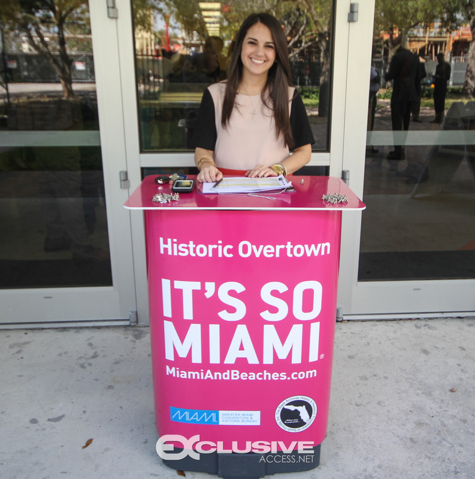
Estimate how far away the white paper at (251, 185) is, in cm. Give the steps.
Opposite edges: (202, 186), (291, 183)
Actual size ~ 34.4 cm
Apparent size = sqrt((291 - 202)**2 + (186 - 183)**2) = 89 px
Focal length ~ 450 px
Depth = focal length * actual size / apparent size = 450 * 34.4 / 89 = 173.9 cm
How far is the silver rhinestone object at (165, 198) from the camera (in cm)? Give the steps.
Opposite edges: (152, 199), (179, 197)
Actual size ~ 9.8 cm
Apparent size = sqrt((179 - 152)**2 + (199 - 197)**2) = 27 px
Depth = focal length * actual size / apparent size = 450 * 9.8 / 27 = 163.3 cm
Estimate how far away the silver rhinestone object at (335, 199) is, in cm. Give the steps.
Opposite edges: (321, 199), (347, 198)
Actual size ~ 9.2 cm
Apparent size = sqrt((347 - 321)**2 + (199 - 198)**2) = 26 px
Depth = focal length * actual size / apparent size = 450 * 9.2 / 26 = 159.2 cm
